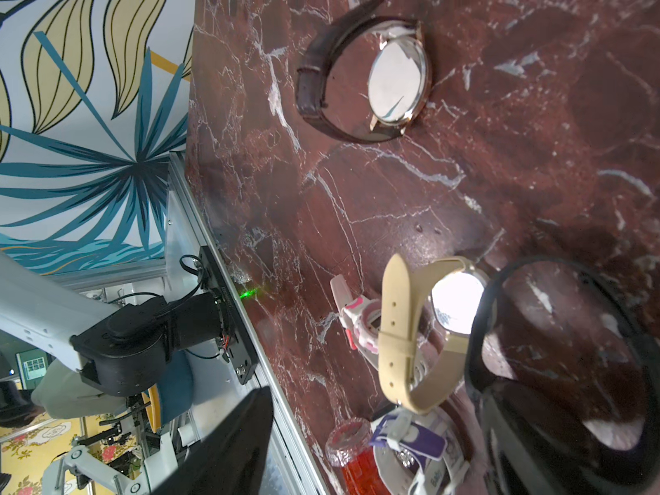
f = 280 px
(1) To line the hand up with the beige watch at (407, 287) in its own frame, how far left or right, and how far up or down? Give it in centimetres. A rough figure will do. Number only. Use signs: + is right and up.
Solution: (1, 3)
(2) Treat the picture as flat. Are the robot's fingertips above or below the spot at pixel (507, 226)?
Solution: below
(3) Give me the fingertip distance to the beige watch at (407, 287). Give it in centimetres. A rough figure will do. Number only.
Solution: 4
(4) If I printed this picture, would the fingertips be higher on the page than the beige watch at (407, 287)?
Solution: no
